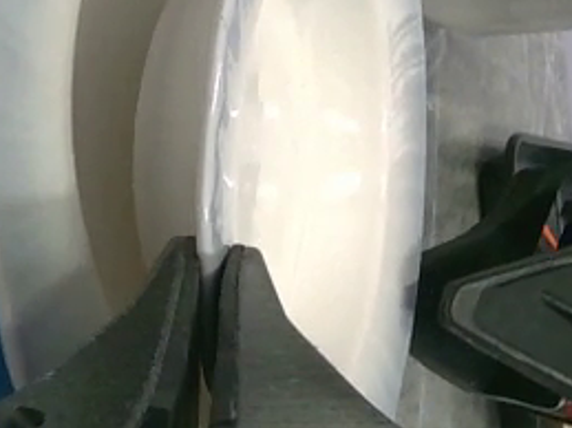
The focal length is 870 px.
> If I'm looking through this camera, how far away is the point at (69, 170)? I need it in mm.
148 millimeters
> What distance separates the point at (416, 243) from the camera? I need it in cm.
28.5 centimeters
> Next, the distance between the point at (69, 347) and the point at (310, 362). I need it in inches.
2.5 inches
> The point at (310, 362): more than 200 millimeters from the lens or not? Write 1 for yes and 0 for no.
0
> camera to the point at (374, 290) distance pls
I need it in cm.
26.3 centimeters
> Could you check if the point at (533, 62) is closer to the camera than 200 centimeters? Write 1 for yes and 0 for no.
1
